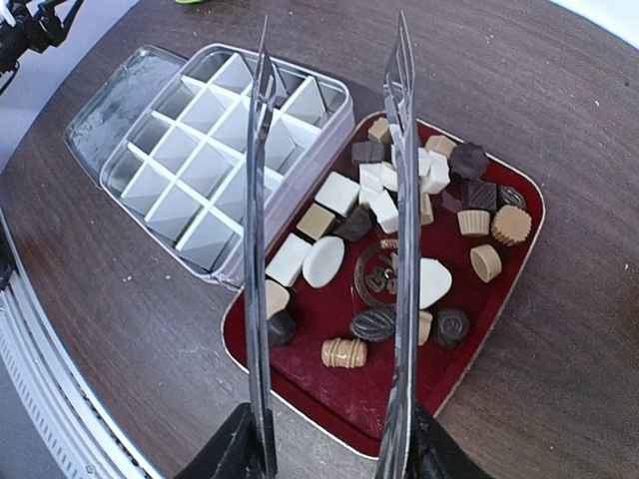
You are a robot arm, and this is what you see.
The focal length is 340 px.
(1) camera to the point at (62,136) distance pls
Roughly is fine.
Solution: Around 40 cm.
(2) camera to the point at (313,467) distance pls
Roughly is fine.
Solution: Around 22 cm.
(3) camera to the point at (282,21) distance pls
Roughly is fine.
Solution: Around 37 cm.
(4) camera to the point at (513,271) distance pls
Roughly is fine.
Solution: Around 22 cm.
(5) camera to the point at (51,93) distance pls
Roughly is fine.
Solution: Around 46 cm.
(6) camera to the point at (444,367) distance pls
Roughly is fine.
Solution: Around 22 cm.
